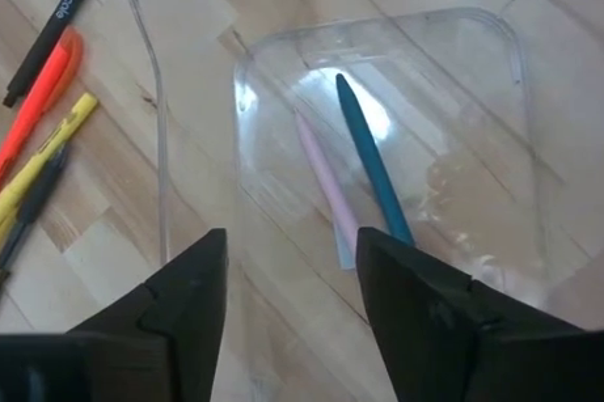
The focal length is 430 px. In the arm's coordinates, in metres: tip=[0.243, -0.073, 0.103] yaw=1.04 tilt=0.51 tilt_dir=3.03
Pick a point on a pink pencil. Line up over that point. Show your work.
Pink pencil: at (326, 182)
Where the gripper would land: (322, 227)
Error right in the image ≈ 0.002 m
Error up in the image ≈ 0.023 m
Image right, in the arm's axes = (cos(yaw), sin(yaw)) = (cos(1.04), sin(1.04)) = (0.506, 0.862)
Image up, in the arm's axes = (-sin(yaw), cos(yaw)) = (-0.862, 0.506)
Move = error right * image right + error up * image up = 0.002 * (0.506, 0.862) + 0.023 * (-0.862, 0.506) = (-0.019, 0.013) m
Target = tip + move = (0.243, -0.073) + (-0.019, 0.013) = (0.224, -0.060) m
Distance to move = sqrt((-0.019)^2 + 0.013^2) = 0.023 m
Lined up to begin with (within 0.02 m)? 0.023 >= 0.02, so no
